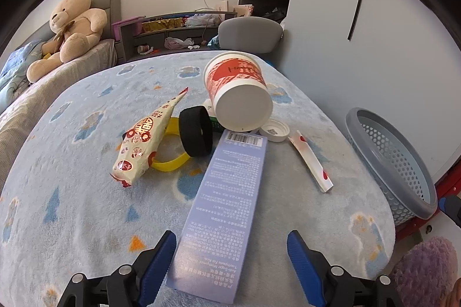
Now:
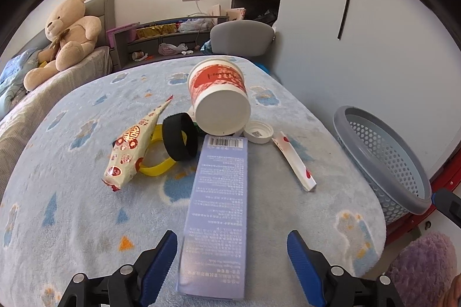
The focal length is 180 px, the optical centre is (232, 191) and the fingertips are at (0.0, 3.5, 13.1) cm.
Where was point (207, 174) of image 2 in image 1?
[220, 169]
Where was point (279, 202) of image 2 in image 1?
[297, 203]
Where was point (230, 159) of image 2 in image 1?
[246, 156]
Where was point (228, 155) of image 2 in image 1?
[244, 152]
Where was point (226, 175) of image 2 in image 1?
[239, 172]
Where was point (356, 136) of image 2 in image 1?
[368, 138]
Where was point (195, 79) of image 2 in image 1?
[213, 72]
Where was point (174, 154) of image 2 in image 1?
[189, 149]
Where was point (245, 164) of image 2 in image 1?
[261, 164]
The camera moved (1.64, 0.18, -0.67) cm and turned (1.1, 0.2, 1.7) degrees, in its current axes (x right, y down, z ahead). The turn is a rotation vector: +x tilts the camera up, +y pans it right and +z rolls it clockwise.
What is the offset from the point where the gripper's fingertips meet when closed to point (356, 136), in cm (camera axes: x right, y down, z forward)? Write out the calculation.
In image 1: (368, 138)
Lens distortion: too large to triangulate
Depth by eye ~ 20.8 cm
Right of the camera ~ 18.2 cm
Down from the camera ~ -8.1 cm
Offset = (right, down, depth) - fingertips = (18.2, -8.1, 20.8) - (0.0, 3.5, 13.1) = (18.2, -11.6, 7.7) cm
Between the fingers? no
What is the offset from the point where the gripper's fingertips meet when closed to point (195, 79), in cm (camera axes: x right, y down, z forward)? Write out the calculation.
In image 1: (213, 72)
Lens distortion: too large to triangulate
Depth by eye ~ 16.2 cm
Right of the camera ~ -3.9 cm
Down from the camera ~ -11.9 cm
Offset = (right, down, depth) - fingertips = (-3.9, -11.9, 16.2) - (0.0, 3.5, 13.1) = (-3.9, -15.4, 3.1) cm
Between the fingers? no
